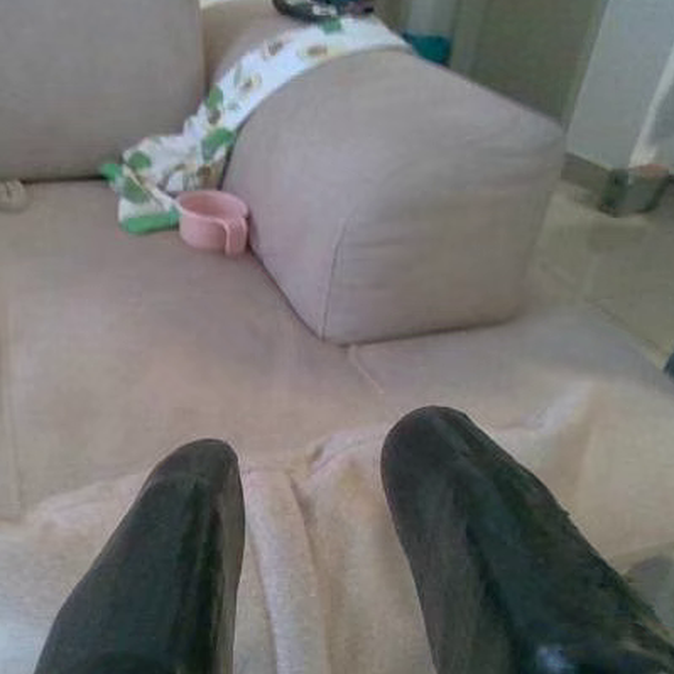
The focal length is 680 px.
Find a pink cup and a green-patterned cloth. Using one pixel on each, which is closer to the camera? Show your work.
Pink cup: at (213, 215), depth ≈ 71.7 cm
Green-patterned cloth: at (161, 168), depth ≈ 80.8 cm
Comparison: 71.7 < 80.8
Closer to the camera: pink cup
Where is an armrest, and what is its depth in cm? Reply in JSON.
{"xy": [394, 181], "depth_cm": 54.3}
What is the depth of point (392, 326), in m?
0.59
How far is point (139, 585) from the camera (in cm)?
6.4
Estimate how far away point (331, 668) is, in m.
0.24
